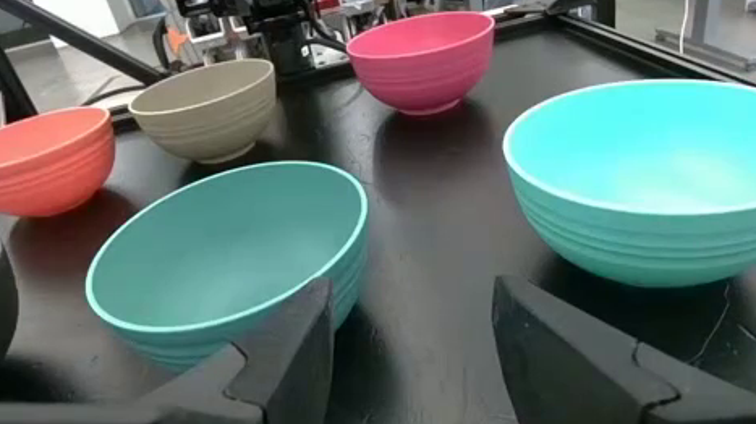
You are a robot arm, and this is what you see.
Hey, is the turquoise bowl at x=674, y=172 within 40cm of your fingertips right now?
Yes.
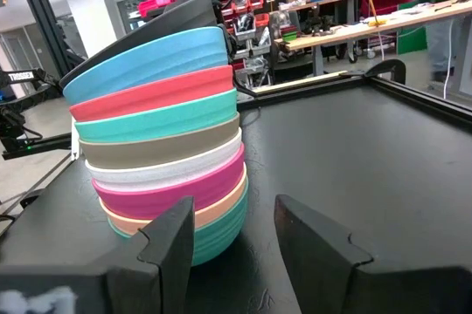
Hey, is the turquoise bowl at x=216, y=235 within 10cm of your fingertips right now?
No.
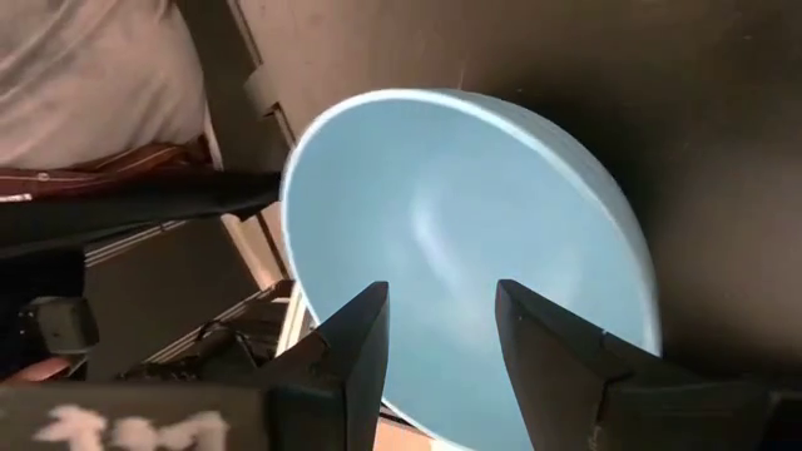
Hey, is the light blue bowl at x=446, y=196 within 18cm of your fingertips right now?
Yes.
